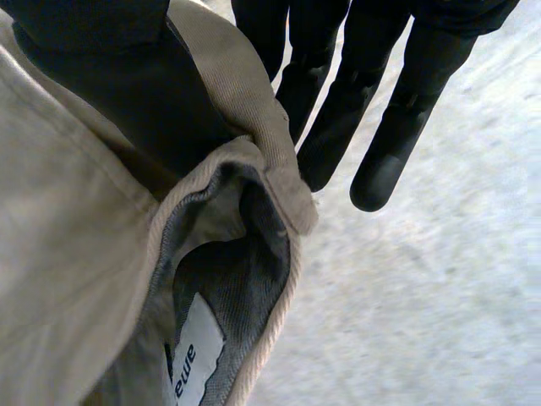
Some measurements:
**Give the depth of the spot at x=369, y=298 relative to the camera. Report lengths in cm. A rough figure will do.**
65 centimetres

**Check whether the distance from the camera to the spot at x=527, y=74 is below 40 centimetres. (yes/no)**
no

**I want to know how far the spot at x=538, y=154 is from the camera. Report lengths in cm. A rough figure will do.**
64 centimetres

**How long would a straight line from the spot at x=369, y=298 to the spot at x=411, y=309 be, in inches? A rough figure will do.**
3 inches

